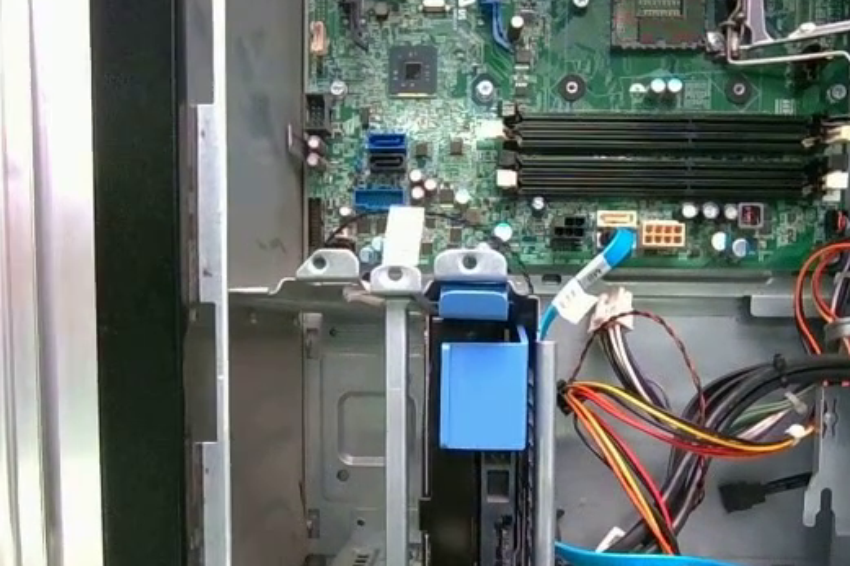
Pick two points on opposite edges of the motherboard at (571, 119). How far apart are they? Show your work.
Real size ≈ 23.3 cm
Endpoints: (304, 119), (841, 119)
Size in the image = 841 - 304 = 537 px
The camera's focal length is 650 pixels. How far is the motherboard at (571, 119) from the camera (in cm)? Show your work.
Depth = focal length * real size / size in the image = 650 * 23.3 / 537 = 28.2 cm
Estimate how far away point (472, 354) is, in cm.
15.5
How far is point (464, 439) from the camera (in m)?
0.156
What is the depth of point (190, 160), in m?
0.142
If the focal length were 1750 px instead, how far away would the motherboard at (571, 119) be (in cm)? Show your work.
Depth = focal length * real size / size in the image = 1750 * 23.3 / 537 = 75.9 cm
